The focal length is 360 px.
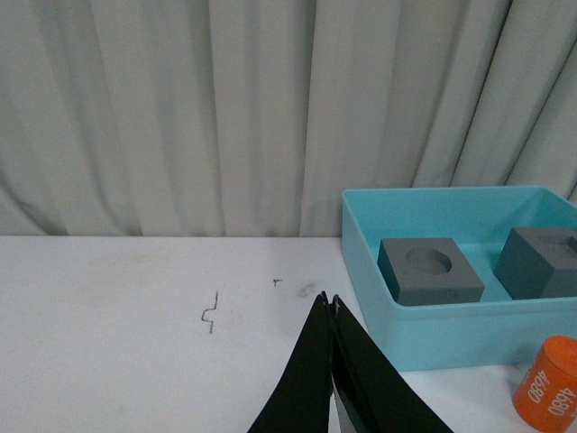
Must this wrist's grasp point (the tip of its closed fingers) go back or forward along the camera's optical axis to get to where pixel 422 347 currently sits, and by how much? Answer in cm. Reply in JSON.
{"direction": "forward", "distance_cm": 25.2}

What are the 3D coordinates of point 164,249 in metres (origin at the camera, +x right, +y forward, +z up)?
(-0.195, 0.565, -0.043)

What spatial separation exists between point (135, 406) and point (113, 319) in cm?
13.1

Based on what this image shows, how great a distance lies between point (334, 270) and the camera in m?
0.525

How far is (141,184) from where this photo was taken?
0.523m

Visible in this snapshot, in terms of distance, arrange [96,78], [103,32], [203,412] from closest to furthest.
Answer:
1. [203,412]
2. [103,32]
3. [96,78]

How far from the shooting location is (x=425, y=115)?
48.9 centimetres

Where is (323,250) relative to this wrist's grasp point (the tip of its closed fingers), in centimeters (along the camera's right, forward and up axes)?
(4.6, 46.5, -2.3)

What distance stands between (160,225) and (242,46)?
303 millimetres

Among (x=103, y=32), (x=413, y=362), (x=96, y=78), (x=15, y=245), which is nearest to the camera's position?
(x=413, y=362)

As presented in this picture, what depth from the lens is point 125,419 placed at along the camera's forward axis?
1.096 ft

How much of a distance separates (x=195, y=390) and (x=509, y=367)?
33.5 cm

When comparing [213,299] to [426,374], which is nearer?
[426,374]

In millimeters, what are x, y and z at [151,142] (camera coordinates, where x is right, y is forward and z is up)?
(-184, 481, 106)

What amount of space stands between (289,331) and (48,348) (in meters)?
0.274

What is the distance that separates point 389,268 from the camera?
1.334 ft

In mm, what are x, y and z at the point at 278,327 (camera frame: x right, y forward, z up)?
(-12, 432, -126)

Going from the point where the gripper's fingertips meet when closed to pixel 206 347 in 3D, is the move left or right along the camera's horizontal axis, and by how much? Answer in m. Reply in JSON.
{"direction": "left", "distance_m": 0.101}

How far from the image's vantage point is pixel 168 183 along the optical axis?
0.523 meters

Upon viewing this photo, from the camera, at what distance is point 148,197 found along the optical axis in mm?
538

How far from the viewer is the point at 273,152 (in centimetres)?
50.2

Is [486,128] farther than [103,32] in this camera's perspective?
Yes

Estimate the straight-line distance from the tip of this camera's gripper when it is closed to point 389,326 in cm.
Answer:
27.0

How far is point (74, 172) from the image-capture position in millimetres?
508

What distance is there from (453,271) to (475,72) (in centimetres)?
25.4

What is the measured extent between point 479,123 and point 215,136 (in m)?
0.360
